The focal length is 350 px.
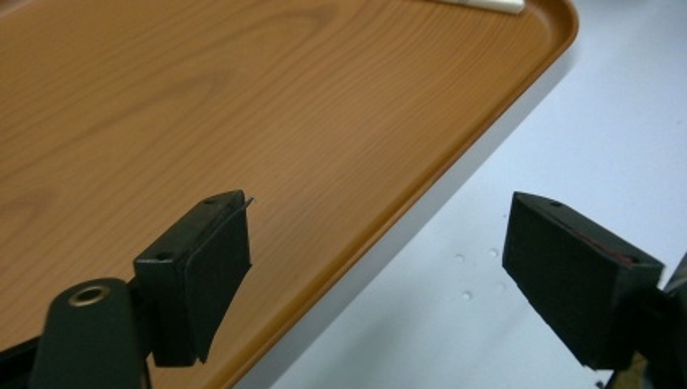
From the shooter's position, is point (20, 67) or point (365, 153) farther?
point (20, 67)

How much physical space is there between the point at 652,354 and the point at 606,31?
212mm

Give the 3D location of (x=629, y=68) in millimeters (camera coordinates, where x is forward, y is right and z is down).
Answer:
(191, 157, -69)

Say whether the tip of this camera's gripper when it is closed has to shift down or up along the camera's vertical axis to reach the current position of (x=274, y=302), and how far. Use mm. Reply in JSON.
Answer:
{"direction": "down", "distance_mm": 36}

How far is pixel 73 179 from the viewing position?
0.534 feet

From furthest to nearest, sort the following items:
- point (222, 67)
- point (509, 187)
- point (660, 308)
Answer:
point (222, 67)
point (509, 187)
point (660, 308)

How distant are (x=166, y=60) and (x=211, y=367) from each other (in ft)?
0.52

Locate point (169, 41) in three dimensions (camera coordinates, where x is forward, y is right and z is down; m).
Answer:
(0.198, -0.099, -0.087)

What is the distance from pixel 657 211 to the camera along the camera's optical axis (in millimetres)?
157

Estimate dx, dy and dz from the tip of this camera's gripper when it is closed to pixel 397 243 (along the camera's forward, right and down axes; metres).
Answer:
(0.038, 0.014, 0.014)

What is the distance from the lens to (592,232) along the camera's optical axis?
0.242 ft

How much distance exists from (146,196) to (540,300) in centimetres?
15.8

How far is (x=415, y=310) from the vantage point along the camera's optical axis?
14.1 cm

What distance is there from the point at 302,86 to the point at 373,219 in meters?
0.08

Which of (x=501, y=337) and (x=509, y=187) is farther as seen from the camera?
(x=509, y=187)

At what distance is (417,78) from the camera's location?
186 mm

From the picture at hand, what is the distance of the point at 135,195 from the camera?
16.0cm

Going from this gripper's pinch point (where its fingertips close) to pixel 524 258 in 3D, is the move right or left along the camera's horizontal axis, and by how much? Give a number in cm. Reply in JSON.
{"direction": "right", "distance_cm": 3.6}

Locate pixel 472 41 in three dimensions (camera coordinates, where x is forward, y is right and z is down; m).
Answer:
(0.196, 0.072, -0.086)

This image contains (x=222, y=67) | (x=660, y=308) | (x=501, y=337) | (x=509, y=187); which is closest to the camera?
(x=660, y=308)

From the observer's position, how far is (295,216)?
15.5 centimetres

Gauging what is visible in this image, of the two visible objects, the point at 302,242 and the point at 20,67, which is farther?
the point at 20,67

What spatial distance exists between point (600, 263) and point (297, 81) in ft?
0.52

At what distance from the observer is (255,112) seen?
17.8 centimetres

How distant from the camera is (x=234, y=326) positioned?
0.14 meters

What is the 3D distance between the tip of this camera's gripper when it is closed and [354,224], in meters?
0.04

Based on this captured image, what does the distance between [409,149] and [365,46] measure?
2.73 inches
